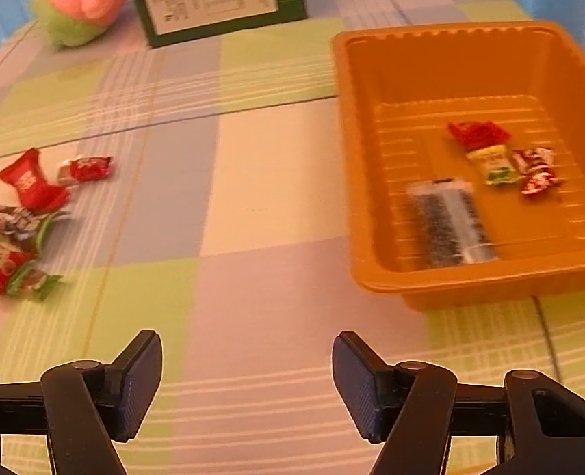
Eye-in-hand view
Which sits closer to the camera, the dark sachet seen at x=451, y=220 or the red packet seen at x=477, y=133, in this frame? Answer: The dark sachet.
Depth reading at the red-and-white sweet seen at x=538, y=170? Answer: 0.343 m.
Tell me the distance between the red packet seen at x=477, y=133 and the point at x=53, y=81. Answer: 0.509 m.
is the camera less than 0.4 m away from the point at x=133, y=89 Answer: No.
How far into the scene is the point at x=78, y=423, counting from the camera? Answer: 0.072 m.
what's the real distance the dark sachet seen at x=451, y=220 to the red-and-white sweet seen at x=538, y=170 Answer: 0.090 m.
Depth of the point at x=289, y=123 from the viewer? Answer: 0.450 m.
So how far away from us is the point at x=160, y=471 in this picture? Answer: 0.256 m.
